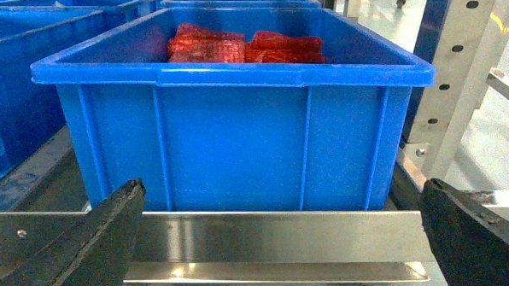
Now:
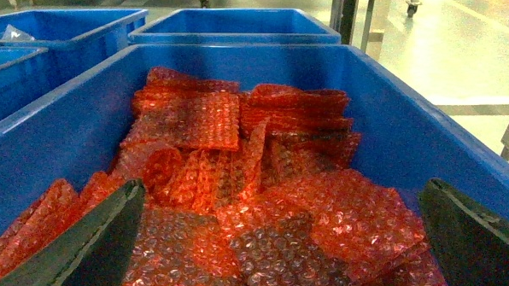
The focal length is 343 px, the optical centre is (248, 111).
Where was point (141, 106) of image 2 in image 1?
[174, 48]
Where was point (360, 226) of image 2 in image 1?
hidden
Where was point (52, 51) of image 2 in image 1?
[104, 14]
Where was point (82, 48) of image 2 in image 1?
[123, 13]
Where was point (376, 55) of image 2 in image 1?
hidden
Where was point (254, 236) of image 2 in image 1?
hidden
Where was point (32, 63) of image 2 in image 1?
[94, 19]
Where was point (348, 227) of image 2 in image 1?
hidden
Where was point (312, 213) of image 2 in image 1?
hidden
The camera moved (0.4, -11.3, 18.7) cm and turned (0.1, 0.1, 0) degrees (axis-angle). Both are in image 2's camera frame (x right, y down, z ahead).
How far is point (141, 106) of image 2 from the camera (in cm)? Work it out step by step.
Same point in image 1: (174, 48)
Lens distortion: small
With the camera's turn undone = (174, 48) rotated by (-0.1, -0.1, 0) degrees = (173, 49)
Shift in y = 49 − 106 = -57 px
Pixels from centre = 49 − 111 = -62 px
Depth = (focal length × move down − pixels from centre × move ahead) ÷ shift = (343 × (-11.3) − (-62) × 18.7) ÷ (-57) = (-3875.9 − (-1159.4)) ÷ (-57) = -2716.5 ÷ (-57) = 47.7 cm
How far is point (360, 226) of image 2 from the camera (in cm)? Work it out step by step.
Same point in image 1: hidden, so can't triangulate
Estimated depth ≈ 25.2 cm
